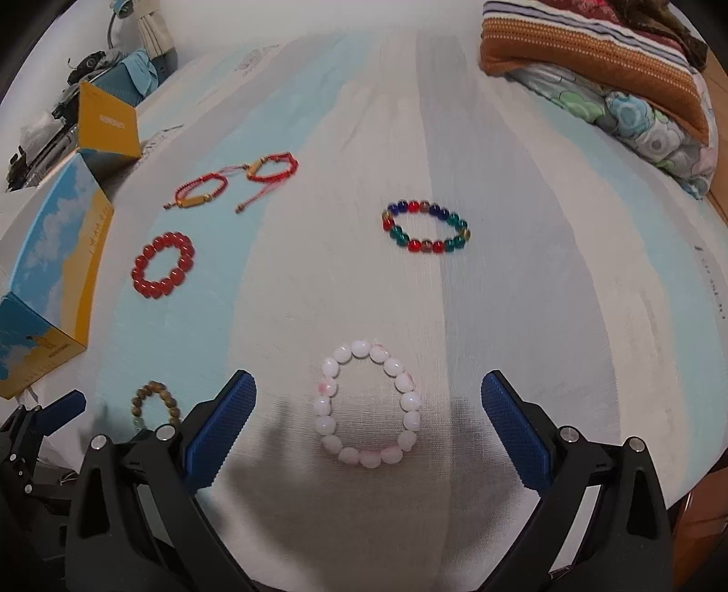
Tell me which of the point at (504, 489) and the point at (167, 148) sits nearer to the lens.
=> From the camera's viewpoint, the closer of the point at (504, 489) and the point at (167, 148) is the point at (504, 489).
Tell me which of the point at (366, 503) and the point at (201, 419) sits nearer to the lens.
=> From the camera's viewpoint, the closer of the point at (366, 503) and the point at (201, 419) is the point at (201, 419).
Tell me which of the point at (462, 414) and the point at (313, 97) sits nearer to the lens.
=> From the camera's viewpoint, the closer of the point at (462, 414) and the point at (313, 97) is the point at (462, 414).
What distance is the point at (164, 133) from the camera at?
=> The point at (164, 133) lies at roughly 15.6 inches from the camera.
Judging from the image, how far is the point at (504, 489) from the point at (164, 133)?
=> Measured point to point, the point at (504, 489) and the point at (164, 133) are 29.4 inches apart.
